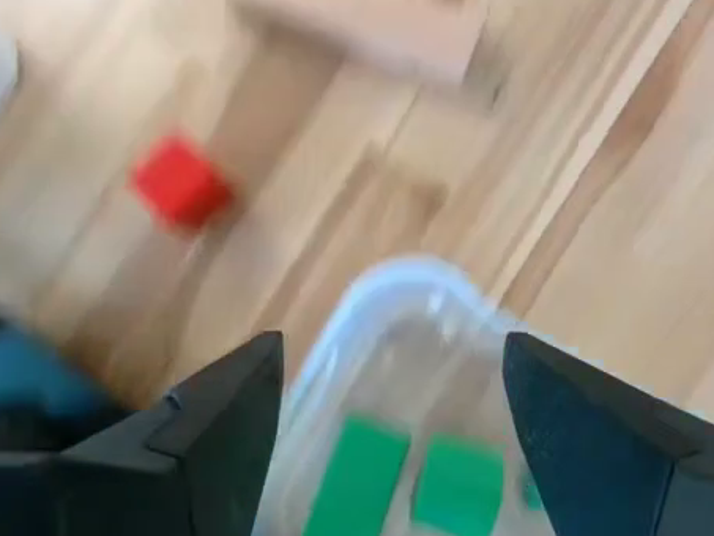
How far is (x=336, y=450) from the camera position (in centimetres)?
21.1

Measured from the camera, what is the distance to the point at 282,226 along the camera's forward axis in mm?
238

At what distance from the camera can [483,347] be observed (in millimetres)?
225

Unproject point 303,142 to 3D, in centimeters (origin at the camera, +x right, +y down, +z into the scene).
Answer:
(-2.5, -5.9, 24.1)

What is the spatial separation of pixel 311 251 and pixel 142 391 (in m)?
0.103

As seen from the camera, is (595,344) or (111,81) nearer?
(595,344)

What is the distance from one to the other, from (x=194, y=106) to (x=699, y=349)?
0.833 feet

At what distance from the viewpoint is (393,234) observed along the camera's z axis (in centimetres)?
23.3

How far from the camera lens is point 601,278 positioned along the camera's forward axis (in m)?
0.223

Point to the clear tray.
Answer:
[391,289]

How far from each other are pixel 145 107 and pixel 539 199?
193 mm

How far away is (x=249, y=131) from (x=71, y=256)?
106 mm

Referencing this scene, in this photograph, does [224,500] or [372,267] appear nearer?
[224,500]

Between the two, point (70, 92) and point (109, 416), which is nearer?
point (109, 416)

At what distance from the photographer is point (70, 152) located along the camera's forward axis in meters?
0.251

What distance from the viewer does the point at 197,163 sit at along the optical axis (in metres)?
0.217

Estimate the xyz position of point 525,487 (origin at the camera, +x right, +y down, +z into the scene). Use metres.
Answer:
(0.071, 0.093, 0.215)

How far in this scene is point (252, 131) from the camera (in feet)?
0.798
